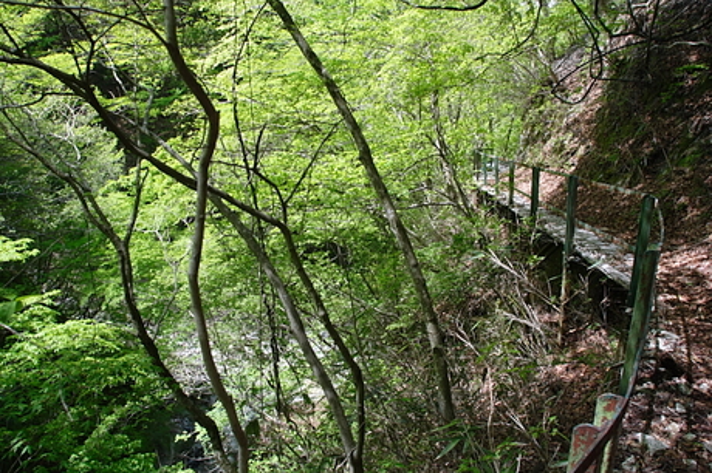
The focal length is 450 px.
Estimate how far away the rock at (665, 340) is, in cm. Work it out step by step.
Opposite edges: (648, 341), (679, 341)
Physical size ≈ 23.9 cm
Size in pixels = 679 - 648 = 31 px
Depth = focal length × physical size / size in pixels = 450 × 23.9 / 31 = 346.9 cm
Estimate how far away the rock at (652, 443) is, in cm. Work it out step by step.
Opposite edges: (636, 433), (665, 449)
Physical size ≈ 21.5 cm
Size in pixels = √((665 - 636)² + (449 - 433)²) = 33 px
Depth = focal length × physical size / size in pixels = 450 × 21.5 / 33 = 293.2 cm
